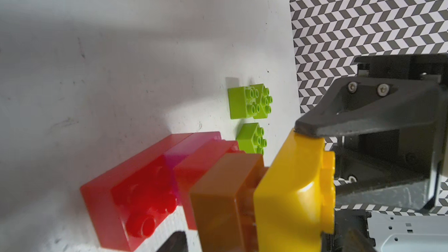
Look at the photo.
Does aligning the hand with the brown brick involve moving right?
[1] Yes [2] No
2
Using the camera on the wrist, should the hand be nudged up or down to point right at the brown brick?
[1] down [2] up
2
